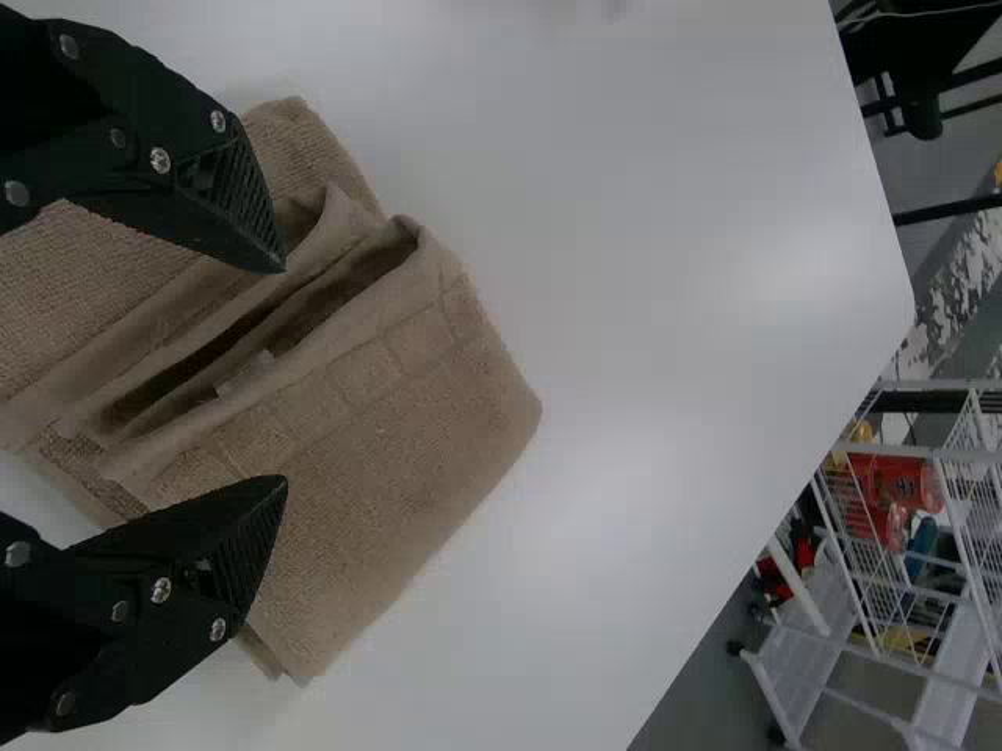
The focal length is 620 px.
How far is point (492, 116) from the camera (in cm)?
38.9
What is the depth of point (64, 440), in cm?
24.6
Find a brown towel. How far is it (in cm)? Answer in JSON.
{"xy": [392, 406], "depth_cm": 32.0}
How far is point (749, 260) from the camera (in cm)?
54.6
